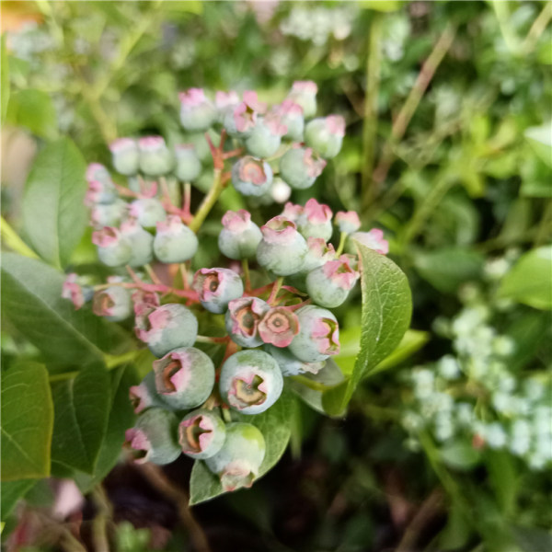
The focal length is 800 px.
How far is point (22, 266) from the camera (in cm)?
17.8
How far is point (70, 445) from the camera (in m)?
0.161
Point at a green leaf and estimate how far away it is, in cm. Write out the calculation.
Pixel: (375, 322)
Endpoints: (340, 414), (392, 261)
Span in the image = sqrt((392 - 340)^2 + (414 - 261)^2) = 162 px
Real span: about 2.9 cm
Distance from the camera = focal length * real span / span in the image = 800 * 2.9 / 162 = 14.3 cm
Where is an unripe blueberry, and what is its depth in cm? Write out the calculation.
Pixel: (238, 456)
Endpoints: (225, 489), (251, 424)
Span in the image = sqrt((251 - 225)^2 + (489 - 424)^2) = 70 px
Real span: about 1.2 cm
Distance from the camera = focal length * real span / span in the image = 800 * 1.2 / 70 = 13.7 cm
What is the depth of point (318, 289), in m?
0.141
